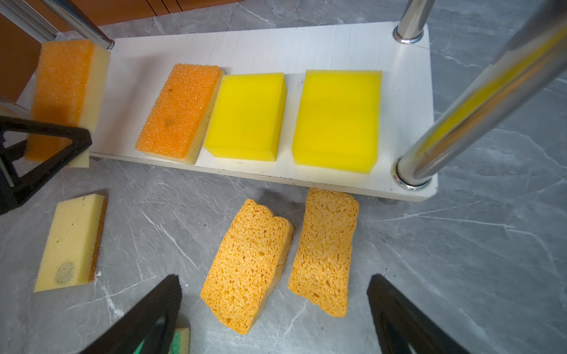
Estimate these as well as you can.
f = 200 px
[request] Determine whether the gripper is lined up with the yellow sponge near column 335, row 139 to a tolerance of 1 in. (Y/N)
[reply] N.
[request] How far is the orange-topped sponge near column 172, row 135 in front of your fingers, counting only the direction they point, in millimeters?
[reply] 150 mm.
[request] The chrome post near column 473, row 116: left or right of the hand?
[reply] Right.
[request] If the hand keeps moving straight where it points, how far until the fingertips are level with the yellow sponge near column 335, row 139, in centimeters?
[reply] 10.0 cm.
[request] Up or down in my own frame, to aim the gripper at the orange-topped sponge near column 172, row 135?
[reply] Up.
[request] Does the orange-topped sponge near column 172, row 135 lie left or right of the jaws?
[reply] Left.
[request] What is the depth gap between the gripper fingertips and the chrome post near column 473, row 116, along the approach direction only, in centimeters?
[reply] 3.0 cm.
